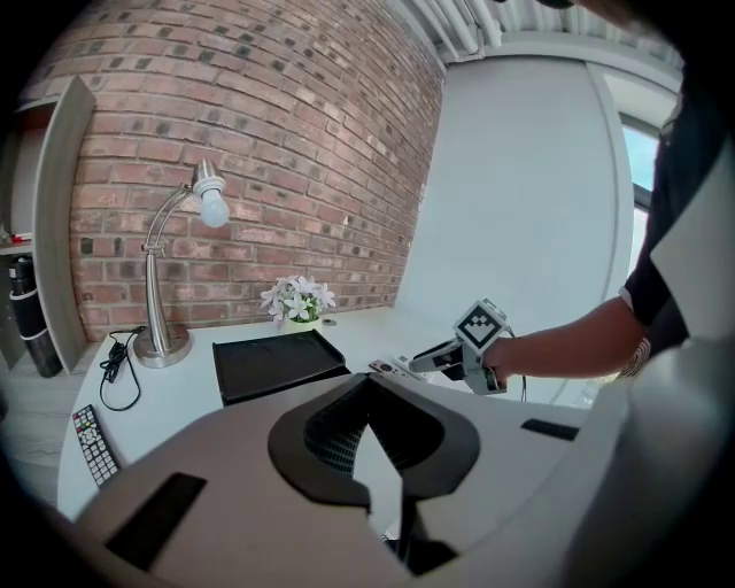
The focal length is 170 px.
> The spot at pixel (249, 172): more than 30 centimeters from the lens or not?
Yes
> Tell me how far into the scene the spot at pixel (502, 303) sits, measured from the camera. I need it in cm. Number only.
72.2
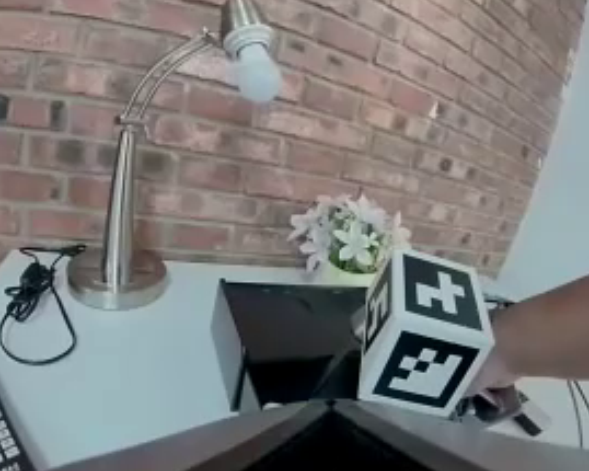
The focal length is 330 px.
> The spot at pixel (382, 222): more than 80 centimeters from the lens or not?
No
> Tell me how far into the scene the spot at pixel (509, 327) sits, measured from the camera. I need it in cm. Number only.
20.3
